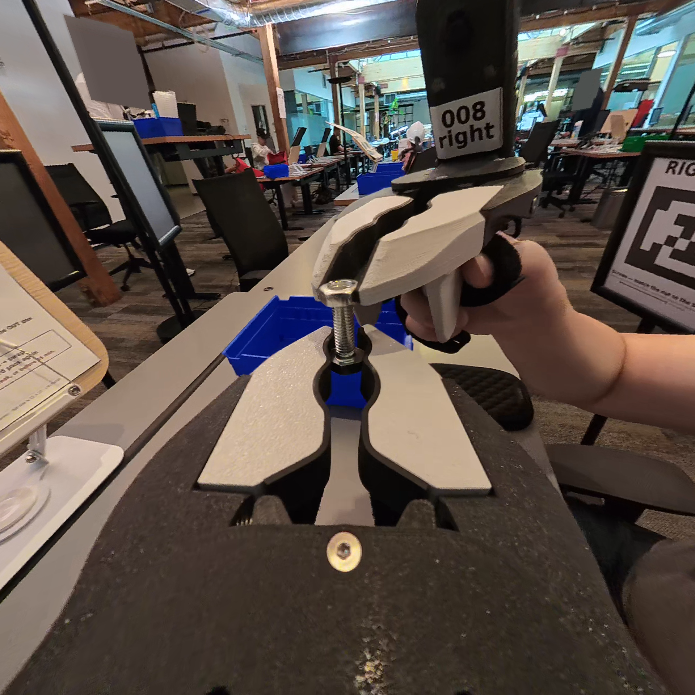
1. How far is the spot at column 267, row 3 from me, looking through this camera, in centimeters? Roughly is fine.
About 421 centimeters.
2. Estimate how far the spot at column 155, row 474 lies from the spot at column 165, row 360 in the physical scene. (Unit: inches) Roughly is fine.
About 26 inches.
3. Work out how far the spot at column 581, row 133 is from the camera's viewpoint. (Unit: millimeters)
About 4040 millimeters.
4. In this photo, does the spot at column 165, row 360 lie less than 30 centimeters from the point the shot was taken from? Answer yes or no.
No.
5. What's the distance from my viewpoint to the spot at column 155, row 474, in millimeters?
About 65 millimeters.
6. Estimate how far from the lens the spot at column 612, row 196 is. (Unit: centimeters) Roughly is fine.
About 315 centimeters.
